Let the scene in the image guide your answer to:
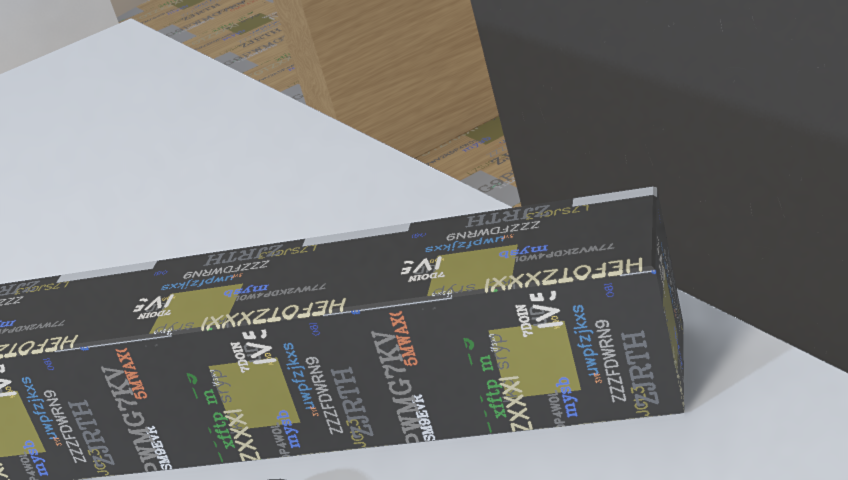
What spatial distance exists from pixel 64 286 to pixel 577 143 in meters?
0.470

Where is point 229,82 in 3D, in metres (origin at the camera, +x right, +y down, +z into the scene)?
(-0.083, -0.067, 0.620)

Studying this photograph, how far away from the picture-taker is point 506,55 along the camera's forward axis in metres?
0.845

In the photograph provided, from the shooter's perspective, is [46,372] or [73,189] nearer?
[46,372]

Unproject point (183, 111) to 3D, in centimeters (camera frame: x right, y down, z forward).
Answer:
(-10.0, -5.3, 60.4)

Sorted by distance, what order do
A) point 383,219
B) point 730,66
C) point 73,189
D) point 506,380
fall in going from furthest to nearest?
point 730,66
point 73,189
point 383,219
point 506,380

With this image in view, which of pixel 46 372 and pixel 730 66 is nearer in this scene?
pixel 46 372

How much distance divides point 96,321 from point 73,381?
0.016m

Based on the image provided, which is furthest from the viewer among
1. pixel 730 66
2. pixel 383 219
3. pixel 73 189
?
pixel 730 66

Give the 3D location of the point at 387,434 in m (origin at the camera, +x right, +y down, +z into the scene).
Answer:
(-0.009, 0.049, 0.363)

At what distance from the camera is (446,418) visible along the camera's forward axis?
0.358m

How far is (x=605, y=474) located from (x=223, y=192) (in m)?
0.232

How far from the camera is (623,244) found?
13.35 inches

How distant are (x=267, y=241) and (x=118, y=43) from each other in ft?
0.859

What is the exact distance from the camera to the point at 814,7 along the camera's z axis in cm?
60.1

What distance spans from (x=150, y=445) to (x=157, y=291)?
0.131 ft

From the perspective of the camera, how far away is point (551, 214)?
360 millimetres

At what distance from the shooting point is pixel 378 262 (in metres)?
0.361

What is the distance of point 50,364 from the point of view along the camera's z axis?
14.47 inches

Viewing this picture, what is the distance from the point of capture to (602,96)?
77.5cm

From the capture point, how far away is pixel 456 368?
350 mm

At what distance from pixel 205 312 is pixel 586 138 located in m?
0.477

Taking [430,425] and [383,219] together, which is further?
[383,219]
